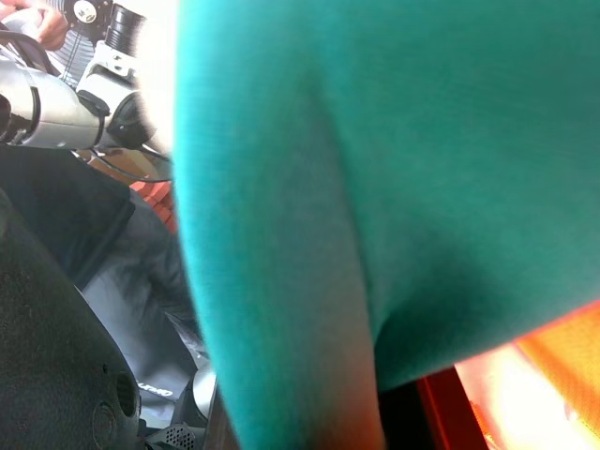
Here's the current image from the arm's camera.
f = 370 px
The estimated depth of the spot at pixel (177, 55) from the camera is 5 centimeters.
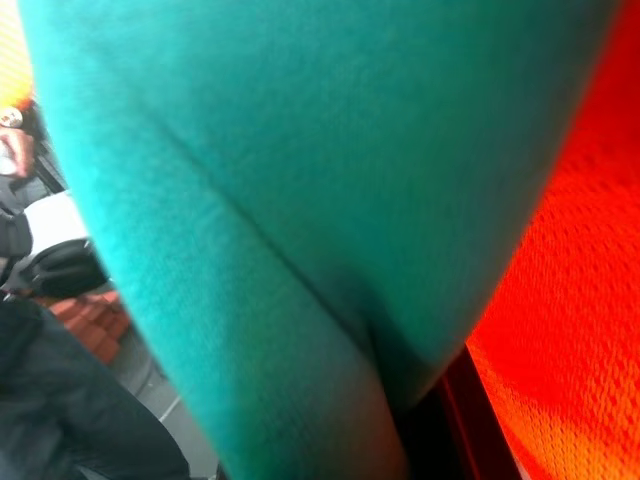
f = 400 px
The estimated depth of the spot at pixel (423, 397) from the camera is 6 centimeters.
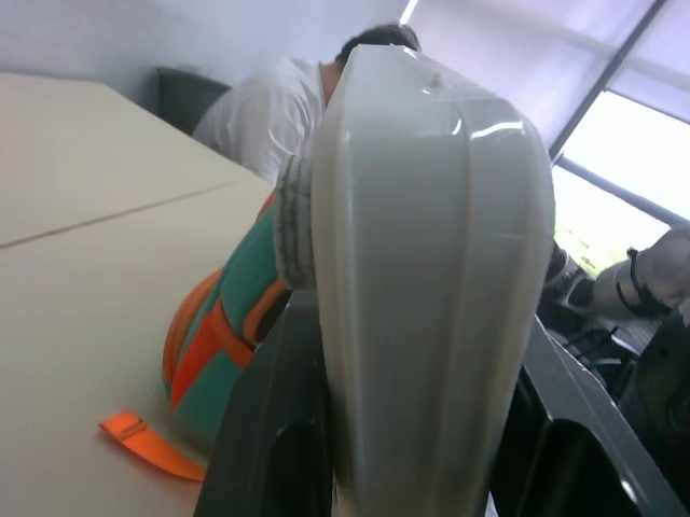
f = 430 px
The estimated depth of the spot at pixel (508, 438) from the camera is 6 centimeters.
